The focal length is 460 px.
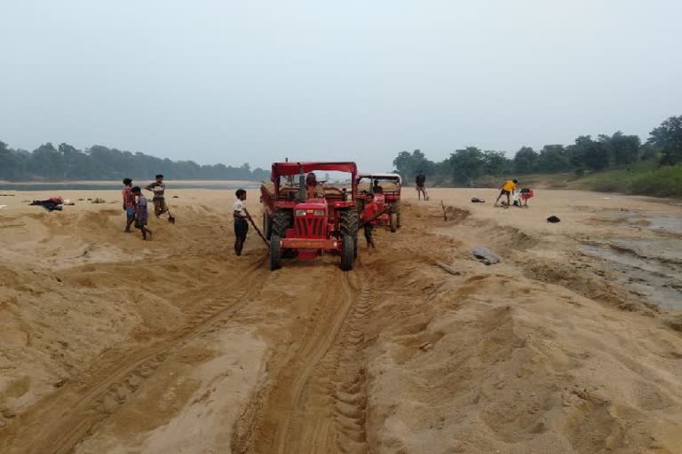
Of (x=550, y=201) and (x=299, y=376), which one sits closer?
(x=299, y=376)

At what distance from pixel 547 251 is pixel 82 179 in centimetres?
7609

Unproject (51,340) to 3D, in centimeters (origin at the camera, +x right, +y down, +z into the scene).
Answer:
(-300, 118, 473)

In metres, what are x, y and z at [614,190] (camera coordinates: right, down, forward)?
(18.73, -2.52, 31.25)

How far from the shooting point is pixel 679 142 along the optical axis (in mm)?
33781

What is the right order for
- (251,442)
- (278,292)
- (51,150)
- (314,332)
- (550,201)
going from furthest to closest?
(51,150) > (550,201) > (278,292) > (314,332) > (251,442)

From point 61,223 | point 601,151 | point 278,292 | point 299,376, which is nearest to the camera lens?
point 299,376

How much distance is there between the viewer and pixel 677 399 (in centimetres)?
276

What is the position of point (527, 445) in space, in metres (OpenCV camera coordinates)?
(1.04, 1.22, 2.55)

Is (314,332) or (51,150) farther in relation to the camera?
(51,150)

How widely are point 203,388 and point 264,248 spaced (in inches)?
311

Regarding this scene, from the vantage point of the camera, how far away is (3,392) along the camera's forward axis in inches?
147

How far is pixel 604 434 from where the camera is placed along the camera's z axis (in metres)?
2.46

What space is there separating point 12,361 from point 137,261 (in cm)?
527

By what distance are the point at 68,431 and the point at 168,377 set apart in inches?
36.2

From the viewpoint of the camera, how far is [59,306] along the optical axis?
542cm

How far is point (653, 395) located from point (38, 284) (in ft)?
20.9

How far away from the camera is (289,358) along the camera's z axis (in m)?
4.74

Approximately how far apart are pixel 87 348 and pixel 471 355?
3.96 meters

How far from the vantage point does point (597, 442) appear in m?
2.42

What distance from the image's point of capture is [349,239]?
902 cm

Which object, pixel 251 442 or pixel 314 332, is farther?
pixel 314 332

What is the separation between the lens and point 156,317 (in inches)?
242
